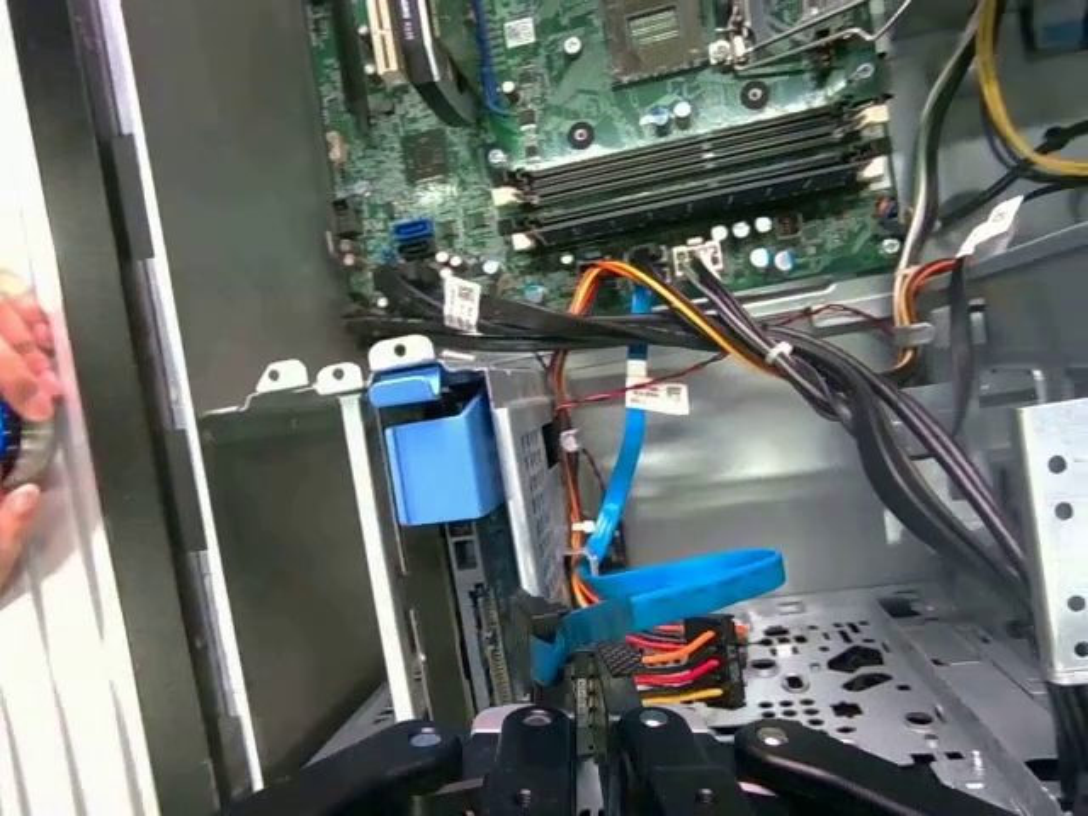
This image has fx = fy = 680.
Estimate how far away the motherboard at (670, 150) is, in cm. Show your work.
True span ≈ 24.2 cm
Edges: (328, 154), (889, 149)
Span in the image = √((889 - 328)² + (154 - 149)²) = 561 px
Depth = focal length · true span / span in the image = 680 · 24.2 / 561 = 29.3 cm
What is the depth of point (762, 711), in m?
0.23
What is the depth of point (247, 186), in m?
0.23
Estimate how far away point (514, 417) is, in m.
0.19
